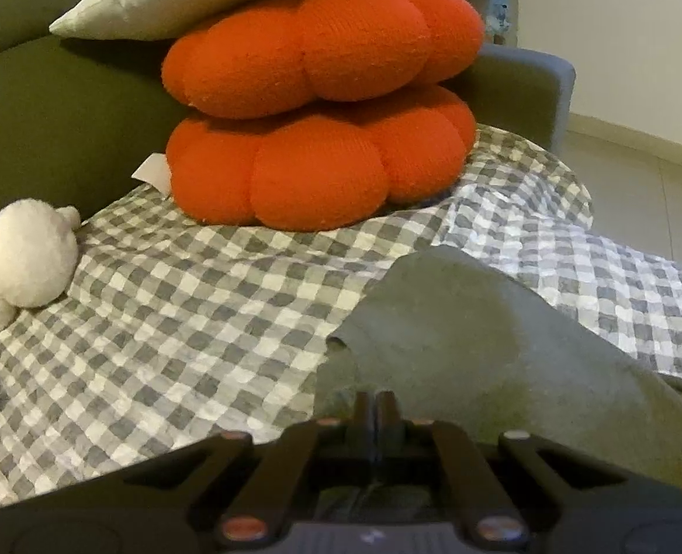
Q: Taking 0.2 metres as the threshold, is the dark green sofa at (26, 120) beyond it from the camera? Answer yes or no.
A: yes
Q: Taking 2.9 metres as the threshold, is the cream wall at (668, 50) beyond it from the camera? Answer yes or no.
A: no
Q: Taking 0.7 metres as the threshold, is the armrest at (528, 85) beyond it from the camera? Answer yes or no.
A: no
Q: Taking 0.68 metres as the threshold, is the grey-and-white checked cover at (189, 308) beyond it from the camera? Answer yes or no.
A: no
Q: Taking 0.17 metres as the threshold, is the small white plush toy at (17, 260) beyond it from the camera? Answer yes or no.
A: yes
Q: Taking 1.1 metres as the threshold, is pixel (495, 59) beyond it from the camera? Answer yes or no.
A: no
